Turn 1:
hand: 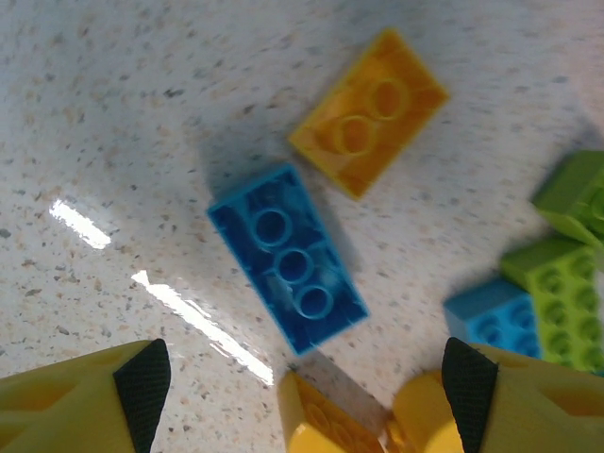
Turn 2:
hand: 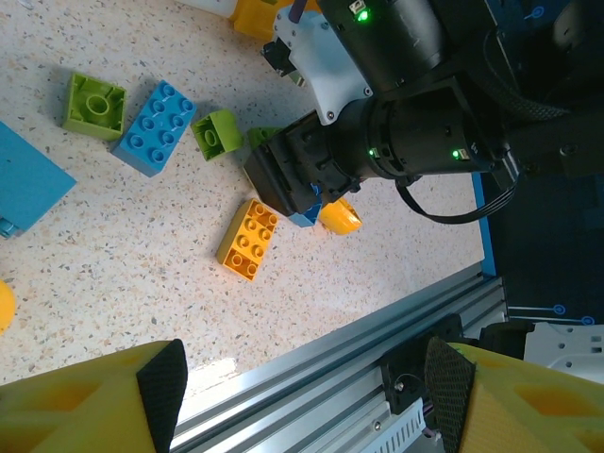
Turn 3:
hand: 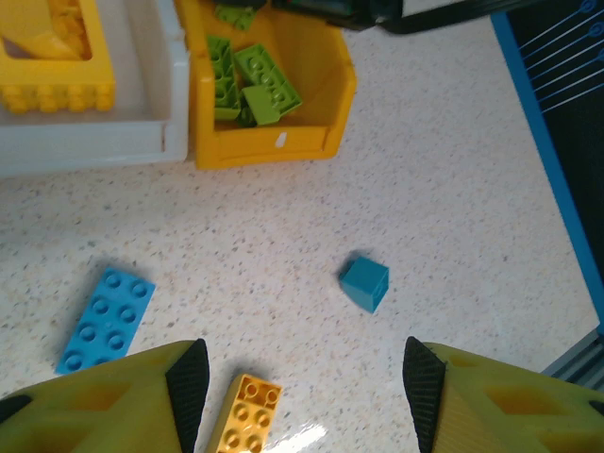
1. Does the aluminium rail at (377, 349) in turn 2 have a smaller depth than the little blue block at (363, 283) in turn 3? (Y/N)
N.
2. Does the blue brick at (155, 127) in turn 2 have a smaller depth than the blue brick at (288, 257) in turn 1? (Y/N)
N.
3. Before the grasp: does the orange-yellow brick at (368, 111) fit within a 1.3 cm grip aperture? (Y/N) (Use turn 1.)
N.
